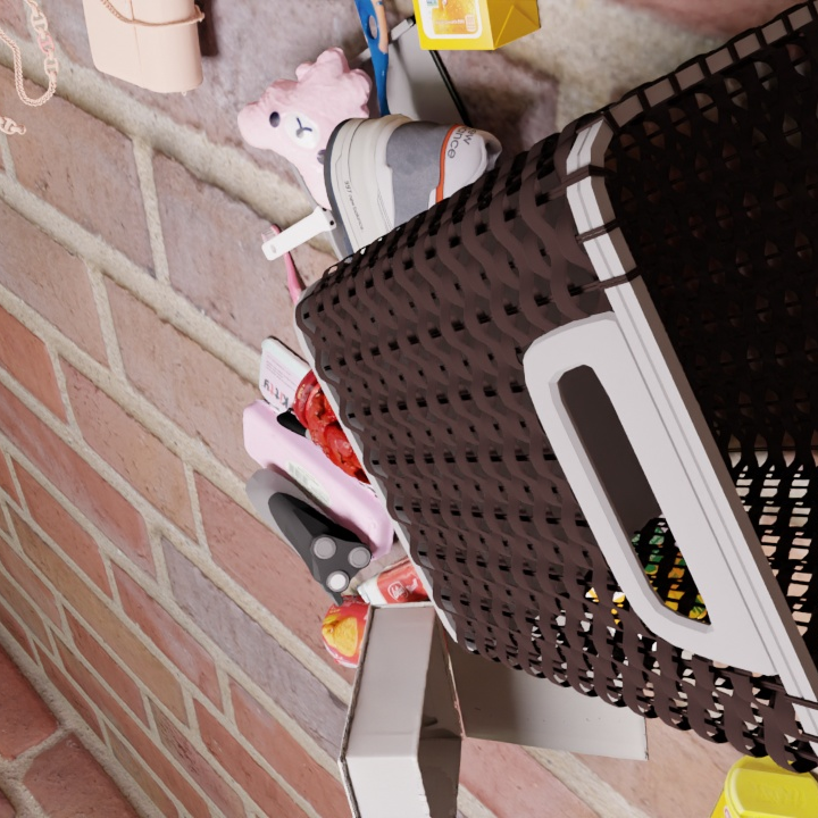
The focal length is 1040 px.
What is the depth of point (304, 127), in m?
0.680
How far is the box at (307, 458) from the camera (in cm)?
99.7
